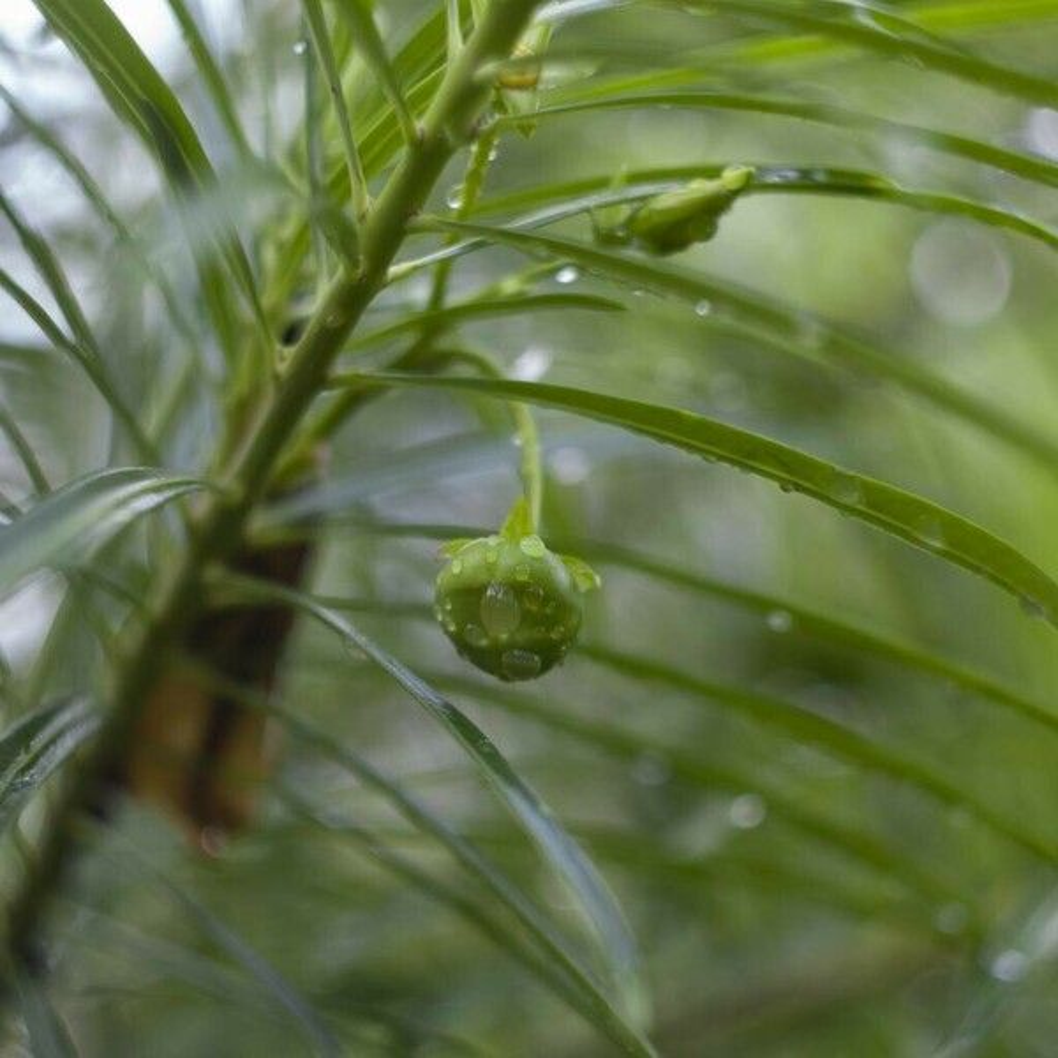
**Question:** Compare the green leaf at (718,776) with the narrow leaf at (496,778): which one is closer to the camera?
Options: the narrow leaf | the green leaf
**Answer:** the narrow leaf

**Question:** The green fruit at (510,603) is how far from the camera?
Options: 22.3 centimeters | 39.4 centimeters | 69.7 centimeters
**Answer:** 39.4 centimeters

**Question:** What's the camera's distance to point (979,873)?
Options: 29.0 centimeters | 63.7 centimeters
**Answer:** 63.7 centimeters

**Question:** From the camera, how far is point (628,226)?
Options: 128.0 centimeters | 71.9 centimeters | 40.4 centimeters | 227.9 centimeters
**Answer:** 40.4 centimeters

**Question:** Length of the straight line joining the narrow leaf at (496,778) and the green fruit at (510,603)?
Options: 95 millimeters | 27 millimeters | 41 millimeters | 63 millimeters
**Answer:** 41 millimeters

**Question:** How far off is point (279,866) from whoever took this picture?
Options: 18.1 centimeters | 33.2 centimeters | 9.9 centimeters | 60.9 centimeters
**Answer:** 60.9 centimeters

